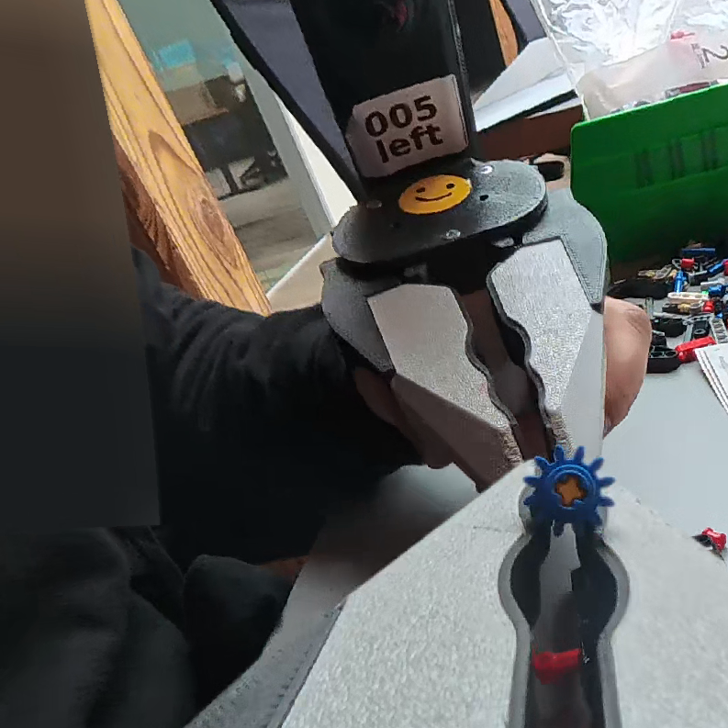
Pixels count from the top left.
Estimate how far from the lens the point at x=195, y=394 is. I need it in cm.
40.8cm
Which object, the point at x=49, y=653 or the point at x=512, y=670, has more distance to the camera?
The point at x=49, y=653
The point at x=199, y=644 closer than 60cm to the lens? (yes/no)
Yes
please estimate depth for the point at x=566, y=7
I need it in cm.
65.5cm
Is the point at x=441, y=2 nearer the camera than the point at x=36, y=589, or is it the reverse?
The point at x=441, y=2
